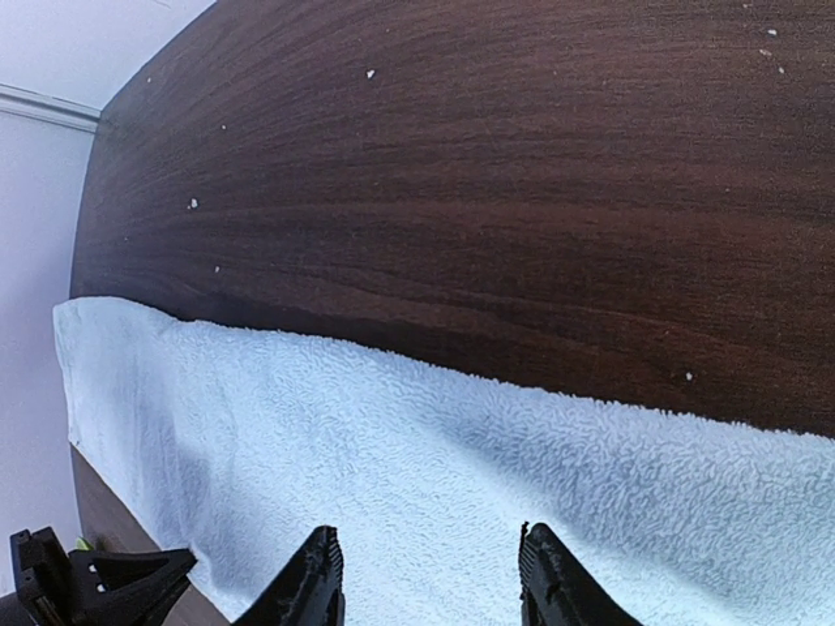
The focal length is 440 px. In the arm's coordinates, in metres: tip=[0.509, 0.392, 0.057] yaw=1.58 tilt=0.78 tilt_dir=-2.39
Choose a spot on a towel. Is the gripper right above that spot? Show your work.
Towel: at (239, 440)
Where the gripper would land: (490, 511)
Error right in the image ≈ -0.116 m
Error up in the image ≈ 0.011 m
Image right, in the arm's axes = (cos(yaw), sin(yaw)) = (cos(1.58), sin(1.58)) = (-0.009, 1.000)
Image up, in the arm's axes = (-sin(yaw), cos(yaw)) = (-1.000, -0.009)
Move = error right × image right + error up × image up = -0.116 × (-0.009, 1.000) + 0.011 × (-1.000, -0.009) = (-0.010, -0.116) m
New position = tip + move = (0.509, 0.392) + (-0.010, -0.116) = (0.499, 0.276) m
Distance to move = √((-0.010)² + (-0.116)²) = 0.116 m
Lined up (within 0.02 m)? 0.116 ≥ 0.02, so no
